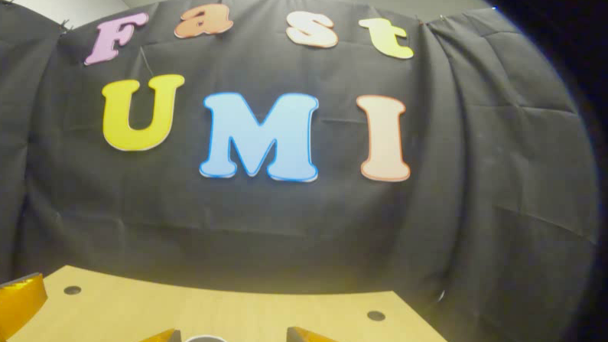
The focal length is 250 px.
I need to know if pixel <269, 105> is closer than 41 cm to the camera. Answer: Nope
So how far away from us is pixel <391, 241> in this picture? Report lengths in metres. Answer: Roughly 0.765 m
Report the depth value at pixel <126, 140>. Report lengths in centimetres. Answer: Roughly 70.3 cm
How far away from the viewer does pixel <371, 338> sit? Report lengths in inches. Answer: Roughly 16.8 in
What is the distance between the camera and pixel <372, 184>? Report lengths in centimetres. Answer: Roughly 77.9 cm
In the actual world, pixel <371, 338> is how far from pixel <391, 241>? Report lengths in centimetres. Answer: Roughly 39.2 cm
